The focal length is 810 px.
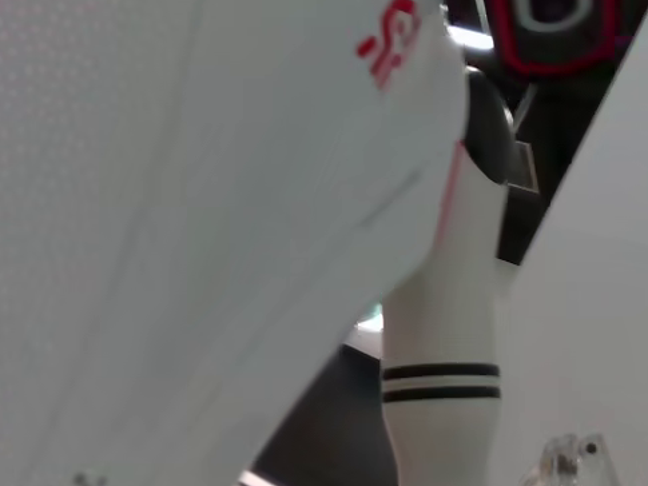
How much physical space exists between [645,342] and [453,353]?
0.389m

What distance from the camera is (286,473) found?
15.427 ft

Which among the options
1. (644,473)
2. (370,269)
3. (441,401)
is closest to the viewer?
(370,269)

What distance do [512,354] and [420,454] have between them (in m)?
0.377

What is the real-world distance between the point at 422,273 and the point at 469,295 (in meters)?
0.030

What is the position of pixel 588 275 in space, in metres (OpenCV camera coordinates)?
(0.258, 0.032, 0.780)

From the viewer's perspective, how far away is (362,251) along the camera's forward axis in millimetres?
324

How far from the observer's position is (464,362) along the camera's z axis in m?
0.426

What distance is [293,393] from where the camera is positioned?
0.319 m

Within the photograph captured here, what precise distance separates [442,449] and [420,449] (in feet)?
0.040

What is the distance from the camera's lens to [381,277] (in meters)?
0.354

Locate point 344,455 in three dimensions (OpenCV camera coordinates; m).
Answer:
(0.114, 1.224, 4.602)

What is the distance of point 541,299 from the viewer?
786 millimetres

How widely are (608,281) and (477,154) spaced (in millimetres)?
414

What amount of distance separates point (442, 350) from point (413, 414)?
0.037 meters

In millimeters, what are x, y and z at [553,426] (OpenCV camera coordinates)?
(213, 171, 737)

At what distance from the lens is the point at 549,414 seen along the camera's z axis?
2.437ft

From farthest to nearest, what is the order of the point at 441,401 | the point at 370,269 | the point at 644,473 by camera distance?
the point at 644,473
the point at 441,401
the point at 370,269

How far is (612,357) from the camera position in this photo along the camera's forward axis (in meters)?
0.743

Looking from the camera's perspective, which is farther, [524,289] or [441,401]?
[524,289]

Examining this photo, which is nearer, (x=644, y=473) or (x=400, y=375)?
(x=400, y=375)

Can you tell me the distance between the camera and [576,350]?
756 millimetres

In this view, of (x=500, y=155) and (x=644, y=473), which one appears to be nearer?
(x=500, y=155)
